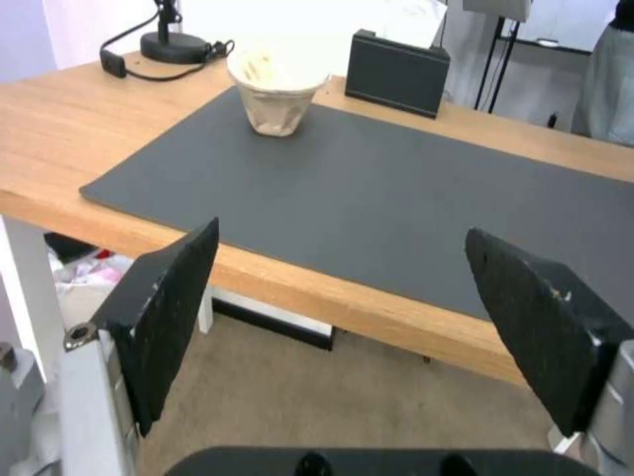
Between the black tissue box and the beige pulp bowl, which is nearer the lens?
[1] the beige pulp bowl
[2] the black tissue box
1

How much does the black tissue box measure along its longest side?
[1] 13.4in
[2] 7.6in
2

